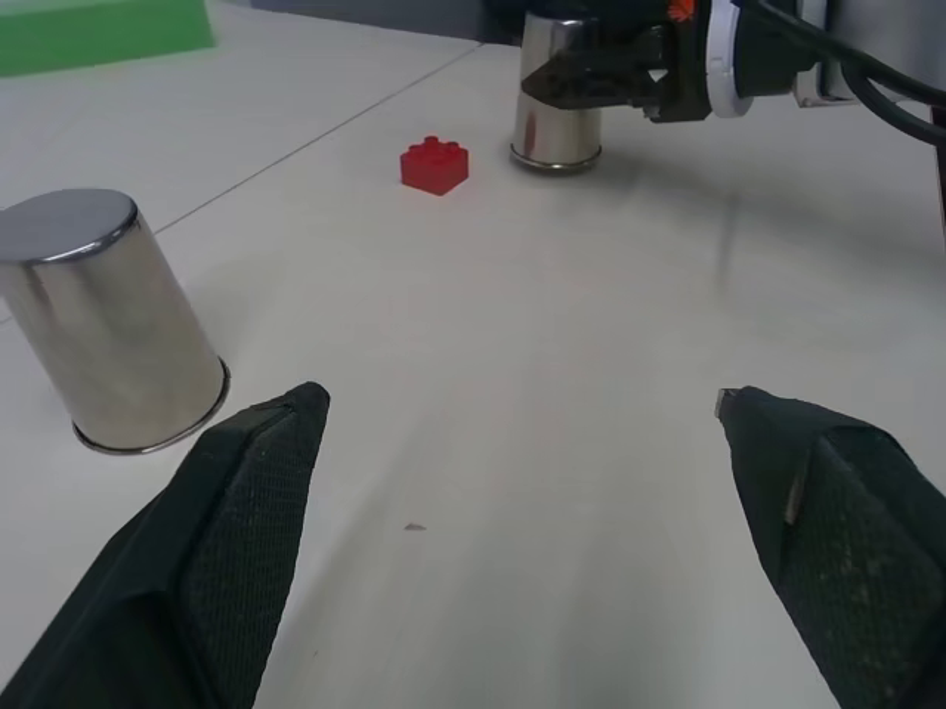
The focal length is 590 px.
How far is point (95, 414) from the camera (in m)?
0.21
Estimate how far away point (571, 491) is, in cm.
20.2
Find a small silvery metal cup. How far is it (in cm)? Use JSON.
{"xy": [96, 302], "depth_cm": 18.2}
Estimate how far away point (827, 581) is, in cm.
7.0
